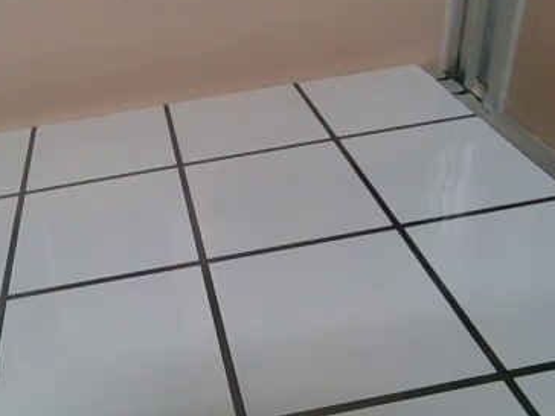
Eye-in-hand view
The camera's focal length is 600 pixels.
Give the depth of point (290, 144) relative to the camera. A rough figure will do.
39 cm
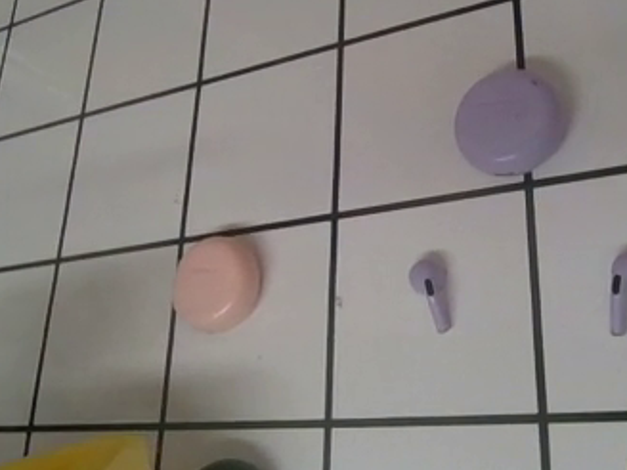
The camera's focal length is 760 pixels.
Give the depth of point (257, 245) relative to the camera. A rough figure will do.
40 cm
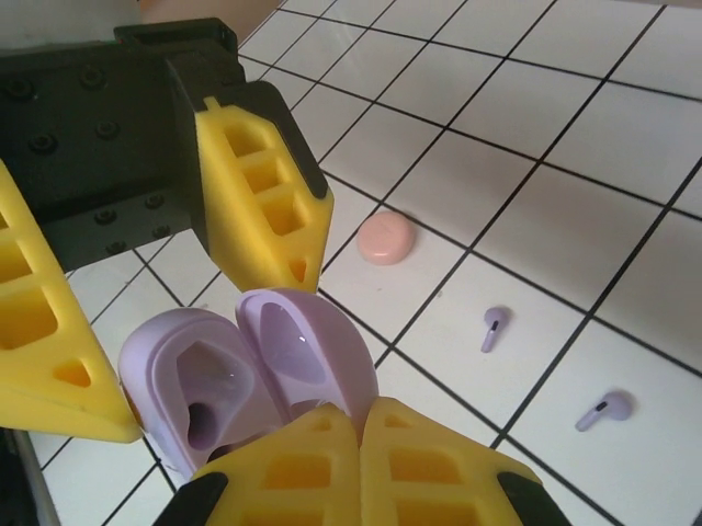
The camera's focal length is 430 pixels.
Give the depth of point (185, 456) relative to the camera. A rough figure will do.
8 cm
